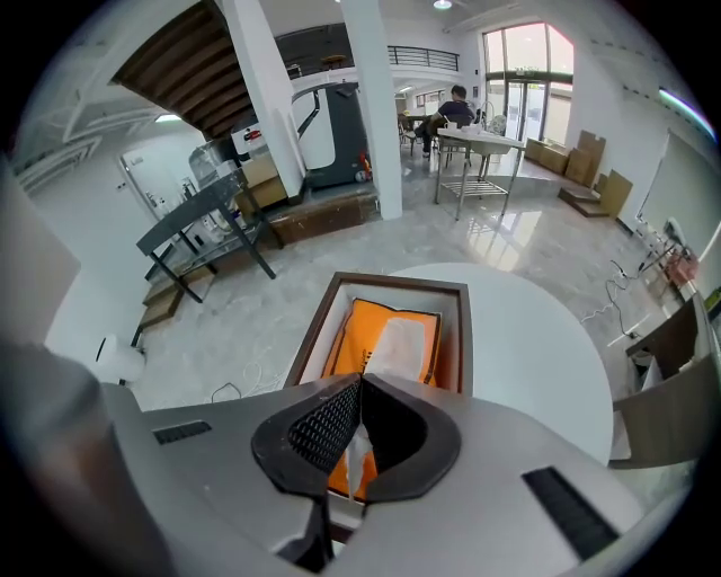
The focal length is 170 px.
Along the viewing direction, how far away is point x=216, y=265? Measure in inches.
~68.1 inches
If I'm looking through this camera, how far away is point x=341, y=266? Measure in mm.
~1309 millimetres
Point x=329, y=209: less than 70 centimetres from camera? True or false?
false
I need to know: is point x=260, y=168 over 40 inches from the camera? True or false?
true
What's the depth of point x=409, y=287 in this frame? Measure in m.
~0.144 metres
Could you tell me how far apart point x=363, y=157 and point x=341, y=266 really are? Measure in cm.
~116.7 centimetres
